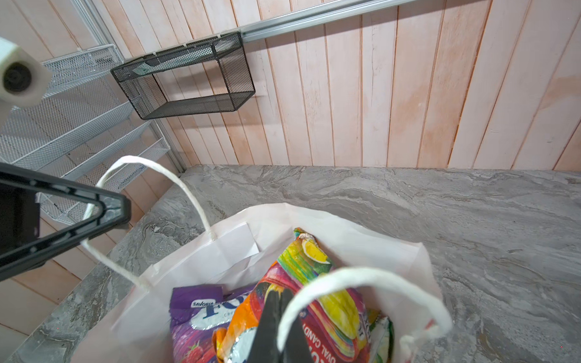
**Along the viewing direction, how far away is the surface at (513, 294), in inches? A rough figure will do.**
Roughly 14 inches from the viewpoint.

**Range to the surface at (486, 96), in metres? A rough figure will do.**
About 0.46 metres from the camera.

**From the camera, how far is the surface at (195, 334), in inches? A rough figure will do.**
Maybe 7 inches.

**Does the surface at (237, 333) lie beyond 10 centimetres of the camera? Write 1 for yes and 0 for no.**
1

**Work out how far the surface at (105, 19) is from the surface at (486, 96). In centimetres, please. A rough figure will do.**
~99 centimetres

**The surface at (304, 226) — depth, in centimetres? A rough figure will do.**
Estimated at 21 centimetres.

